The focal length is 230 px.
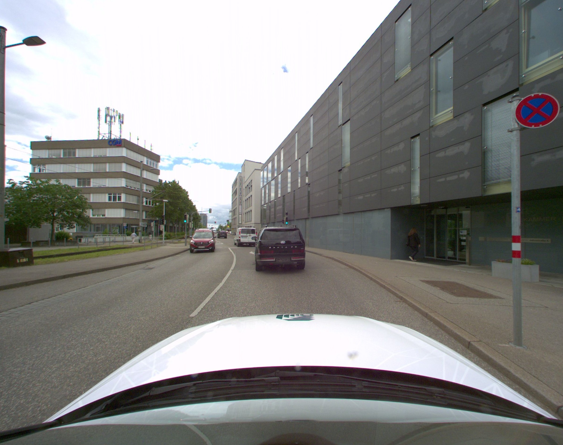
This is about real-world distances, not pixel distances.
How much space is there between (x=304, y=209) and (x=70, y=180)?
191ft

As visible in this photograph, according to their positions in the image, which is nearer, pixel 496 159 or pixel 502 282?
pixel 502 282

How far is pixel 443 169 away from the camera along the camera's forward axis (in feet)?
29.7

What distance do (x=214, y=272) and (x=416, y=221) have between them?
433 inches

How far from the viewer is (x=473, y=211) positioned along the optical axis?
34.3 feet

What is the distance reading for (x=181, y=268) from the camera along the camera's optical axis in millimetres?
9735

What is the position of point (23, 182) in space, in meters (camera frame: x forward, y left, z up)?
(25.39, 27.05, 4.08)

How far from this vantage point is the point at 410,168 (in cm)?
1068

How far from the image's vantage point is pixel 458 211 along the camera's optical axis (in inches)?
436

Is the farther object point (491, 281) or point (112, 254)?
point (112, 254)

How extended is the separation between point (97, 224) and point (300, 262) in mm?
59876

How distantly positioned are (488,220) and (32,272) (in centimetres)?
1836

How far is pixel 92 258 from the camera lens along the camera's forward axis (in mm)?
12561

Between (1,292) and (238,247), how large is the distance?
1493cm

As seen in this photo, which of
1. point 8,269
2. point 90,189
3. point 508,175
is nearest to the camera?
point 508,175

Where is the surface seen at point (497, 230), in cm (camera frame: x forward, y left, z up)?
(961, -956, -37)

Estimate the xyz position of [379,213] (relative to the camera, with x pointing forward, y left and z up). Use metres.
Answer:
(12.76, -5.63, 0.48)

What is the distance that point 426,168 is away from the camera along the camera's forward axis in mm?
9848

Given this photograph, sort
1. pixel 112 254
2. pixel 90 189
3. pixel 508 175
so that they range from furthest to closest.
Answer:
1. pixel 90 189
2. pixel 112 254
3. pixel 508 175

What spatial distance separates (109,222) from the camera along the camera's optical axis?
51.2 meters

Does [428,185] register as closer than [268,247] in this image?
No

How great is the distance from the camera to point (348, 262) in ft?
31.6

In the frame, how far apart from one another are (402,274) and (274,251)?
164 inches
